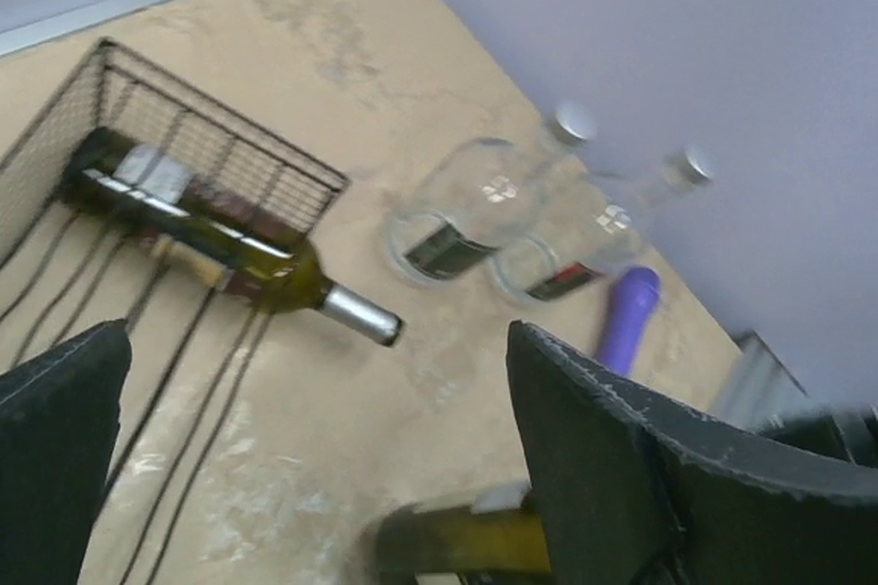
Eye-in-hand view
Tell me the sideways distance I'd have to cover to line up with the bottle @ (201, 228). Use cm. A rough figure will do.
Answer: 10 centimetres left, more or less.
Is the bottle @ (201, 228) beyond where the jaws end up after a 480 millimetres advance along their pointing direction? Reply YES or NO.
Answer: NO.
